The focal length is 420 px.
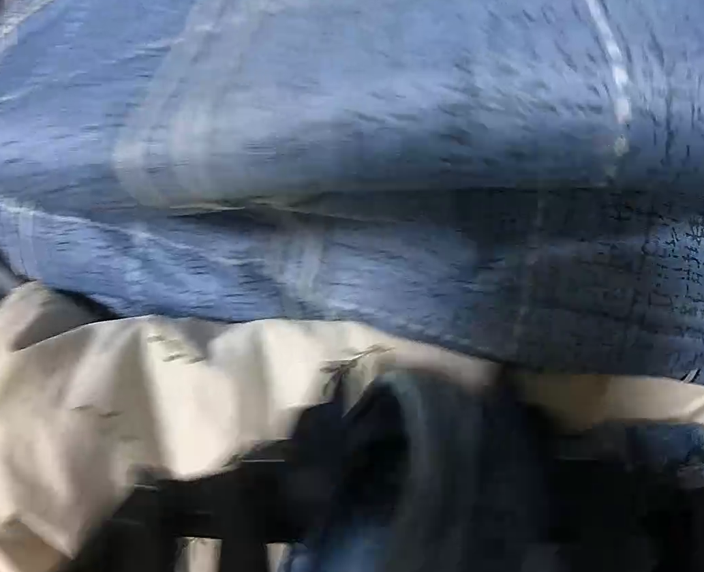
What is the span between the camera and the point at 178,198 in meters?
0.11

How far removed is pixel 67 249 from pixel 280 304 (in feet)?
0.38

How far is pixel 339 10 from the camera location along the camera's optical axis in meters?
0.08

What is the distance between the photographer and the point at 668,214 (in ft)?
0.30

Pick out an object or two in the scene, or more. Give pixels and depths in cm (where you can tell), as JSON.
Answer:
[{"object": "blue checked pillow", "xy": [418, 68], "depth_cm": 7.7}, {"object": "jeans", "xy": [418, 478]}, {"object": "cream sheet", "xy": [98, 389], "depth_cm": 14.4}]

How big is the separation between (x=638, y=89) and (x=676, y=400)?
130mm

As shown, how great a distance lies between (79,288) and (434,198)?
16.8 centimetres

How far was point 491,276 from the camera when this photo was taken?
12.5 centimetres

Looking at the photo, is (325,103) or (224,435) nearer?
(325,103)

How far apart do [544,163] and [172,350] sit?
15.2 centimetres

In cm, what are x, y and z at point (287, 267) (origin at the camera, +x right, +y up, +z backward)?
(-2.4, 0.7, -15.2)

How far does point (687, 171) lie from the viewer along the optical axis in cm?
7.1

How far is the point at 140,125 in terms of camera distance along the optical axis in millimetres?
94

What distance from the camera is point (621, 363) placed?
123 mm

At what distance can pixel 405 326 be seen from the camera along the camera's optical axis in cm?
14.9

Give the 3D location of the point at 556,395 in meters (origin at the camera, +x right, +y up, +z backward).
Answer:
(0.074, -0.042, -0.138)

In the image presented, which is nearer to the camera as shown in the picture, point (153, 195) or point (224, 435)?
point (153, 195)
